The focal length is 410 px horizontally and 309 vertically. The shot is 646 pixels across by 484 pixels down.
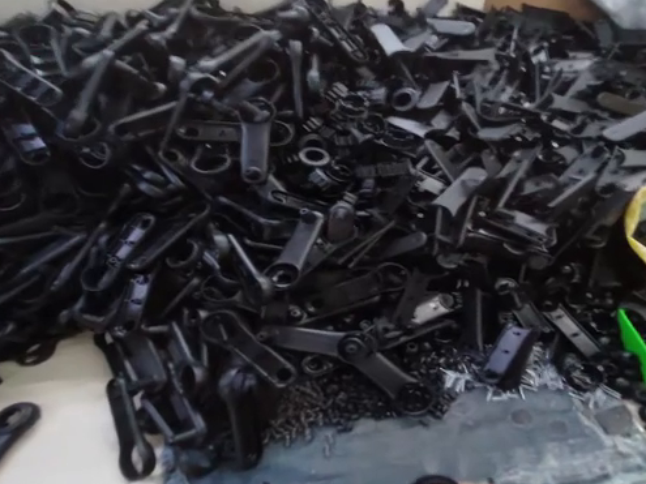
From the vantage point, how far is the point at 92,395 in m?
0.391

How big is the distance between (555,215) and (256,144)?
267 mm

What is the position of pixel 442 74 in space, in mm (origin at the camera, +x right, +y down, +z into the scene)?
(130, -237, 419)

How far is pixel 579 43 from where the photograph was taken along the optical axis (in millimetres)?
459

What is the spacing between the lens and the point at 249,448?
0.324 m

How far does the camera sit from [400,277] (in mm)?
361

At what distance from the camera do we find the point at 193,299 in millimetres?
382

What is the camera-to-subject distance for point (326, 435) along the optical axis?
323 millimetres

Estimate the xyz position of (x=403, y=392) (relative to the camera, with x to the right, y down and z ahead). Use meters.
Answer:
(0.067, 0.159, 0.326)

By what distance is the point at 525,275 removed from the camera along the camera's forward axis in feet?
1.165

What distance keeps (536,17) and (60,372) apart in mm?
725

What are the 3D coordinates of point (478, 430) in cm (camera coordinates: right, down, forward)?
(11.9, 18.9, 30.1)

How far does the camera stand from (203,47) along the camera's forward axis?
1.333ft

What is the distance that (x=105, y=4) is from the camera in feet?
1.535
